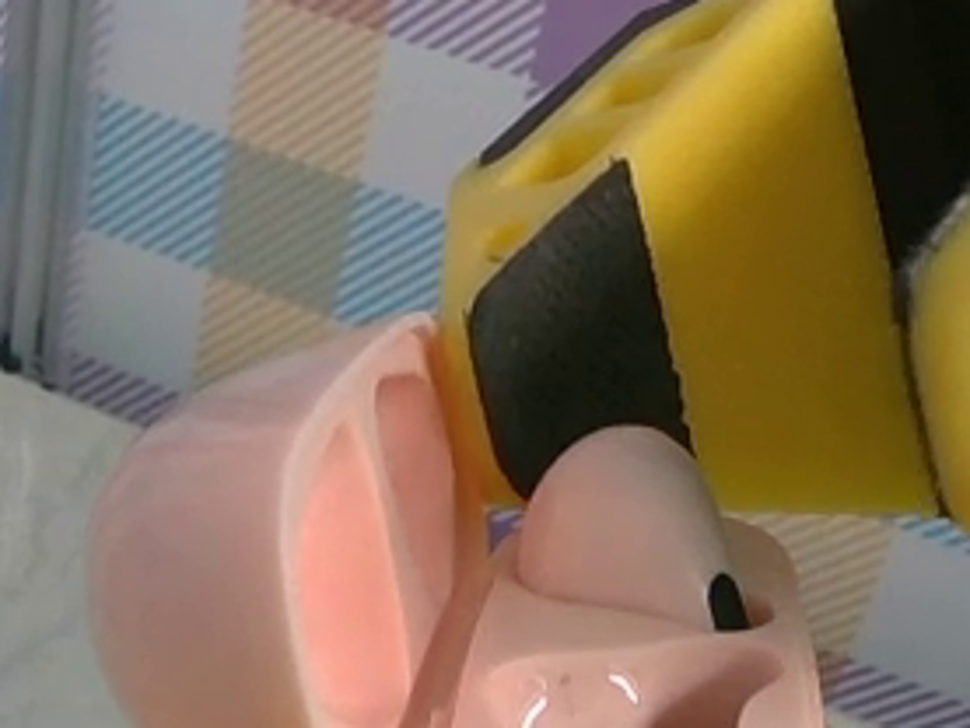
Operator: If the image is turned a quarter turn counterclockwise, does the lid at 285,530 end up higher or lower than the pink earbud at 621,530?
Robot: lower
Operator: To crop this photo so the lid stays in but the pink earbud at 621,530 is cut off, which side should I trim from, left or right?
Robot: right
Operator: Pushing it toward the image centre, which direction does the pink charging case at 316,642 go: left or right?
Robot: right
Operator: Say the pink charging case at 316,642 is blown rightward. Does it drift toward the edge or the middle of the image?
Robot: the middle
